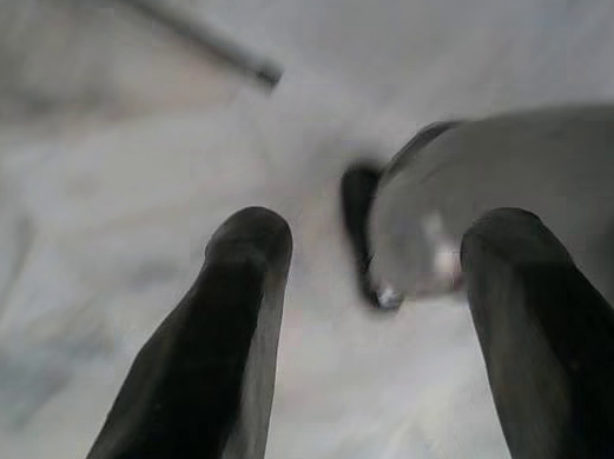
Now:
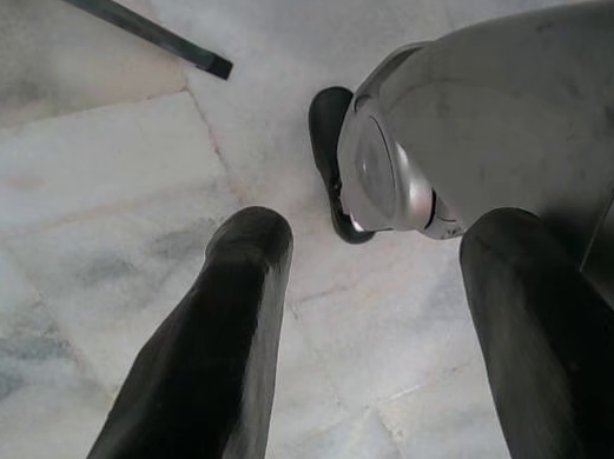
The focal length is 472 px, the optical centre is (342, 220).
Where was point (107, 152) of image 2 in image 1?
[160, 156]
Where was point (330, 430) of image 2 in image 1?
[368, 439]
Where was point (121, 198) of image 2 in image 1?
[171, 200]
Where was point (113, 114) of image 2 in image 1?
[167, 120]
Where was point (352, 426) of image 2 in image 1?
[391, 436]
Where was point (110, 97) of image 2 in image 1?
[164, 104]
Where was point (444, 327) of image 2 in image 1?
hidden
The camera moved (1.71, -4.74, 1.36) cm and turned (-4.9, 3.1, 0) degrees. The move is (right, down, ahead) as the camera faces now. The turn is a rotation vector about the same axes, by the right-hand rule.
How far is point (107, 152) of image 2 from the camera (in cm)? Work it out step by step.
In image 1: (160, 156)
Lens distortion: small
Corrected for the turn = (160, 156) rotated by (4.9, -3.1, 0) degrees = (127, 112)
Parallax in y = 112 - 152 = -40 px
Pixels from centre = 112 - 220 = -108 px
Depth = (focal length * move down - pixels from centre * move ahead) / parallax = (472 * (-4.74) - (-108) * 1.36) / (-40) = (-2237.28 - (-146.88)) / (-40) = -2090.4 / (-40) = 52.3 cm
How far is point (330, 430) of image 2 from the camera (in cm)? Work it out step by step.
In image 1: (368, 439)
Lens distortion: small
Corrected for the turn = (368, 439) rotated by (4.9, -3.1, 0) degrees = (342, 391)
Parallax in y = 391 - 430 = -39 px
Pixels from centre = 391 - 220 = 171 px
Depth = (focal length * move down - pixels from centre * move ahead) / parallax = (472 * (-4.74) - 171 * 1.36) / (-39) = (-2237.28 - 232.56) / (-39) = -2469.84 / (-39) = 63.3 cm
